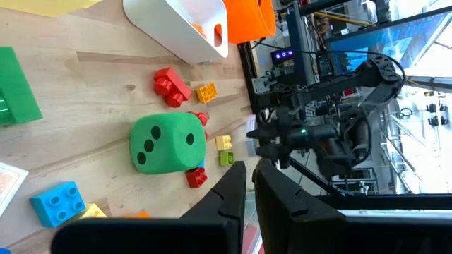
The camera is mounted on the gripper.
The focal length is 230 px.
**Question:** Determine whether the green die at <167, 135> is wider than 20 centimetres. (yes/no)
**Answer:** no

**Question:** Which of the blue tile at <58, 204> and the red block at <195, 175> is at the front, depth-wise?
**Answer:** the blue tile

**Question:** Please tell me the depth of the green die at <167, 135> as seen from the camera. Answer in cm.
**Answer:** ~28.6 centimetres

